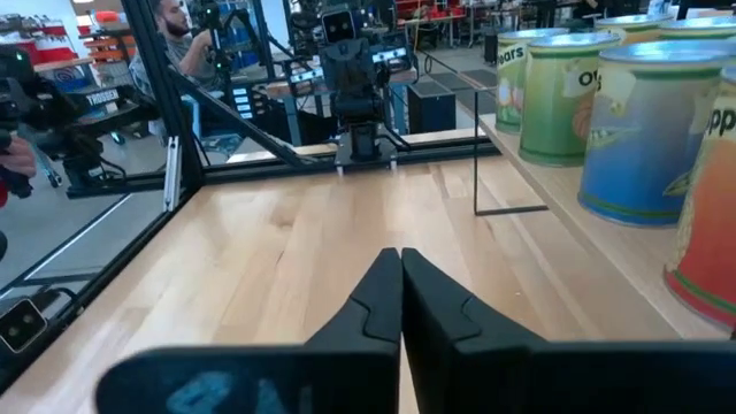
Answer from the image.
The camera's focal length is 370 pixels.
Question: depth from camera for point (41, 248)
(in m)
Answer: The depth is 2.391 m.

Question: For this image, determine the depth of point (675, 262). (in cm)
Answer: Looks like 17.1 cm.

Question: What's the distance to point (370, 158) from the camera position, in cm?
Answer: Its depth is about 75.2 cm.

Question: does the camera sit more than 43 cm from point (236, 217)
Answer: yes

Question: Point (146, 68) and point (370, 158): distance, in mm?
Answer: Just about 446 mm.

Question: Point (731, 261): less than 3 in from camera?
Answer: no

